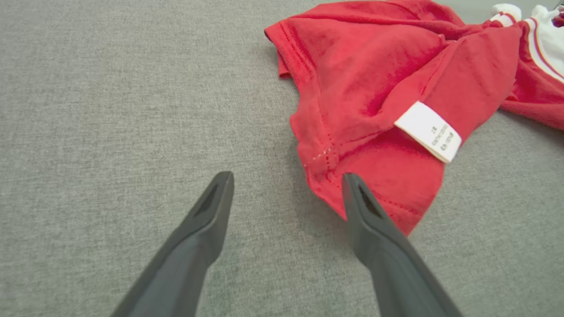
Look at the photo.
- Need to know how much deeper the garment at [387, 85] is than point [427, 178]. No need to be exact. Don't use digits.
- Three centimetres.
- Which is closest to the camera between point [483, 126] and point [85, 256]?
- Point [85, 256].
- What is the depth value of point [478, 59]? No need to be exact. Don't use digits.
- Twenty centimetres.
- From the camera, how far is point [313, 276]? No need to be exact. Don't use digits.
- Thirteen centimetres.
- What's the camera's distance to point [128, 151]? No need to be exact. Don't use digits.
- Fourteen centimetres.
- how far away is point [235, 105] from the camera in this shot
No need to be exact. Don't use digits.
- Eighteen centimetres.
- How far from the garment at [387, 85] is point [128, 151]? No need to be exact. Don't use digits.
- Fifteen centimetres.
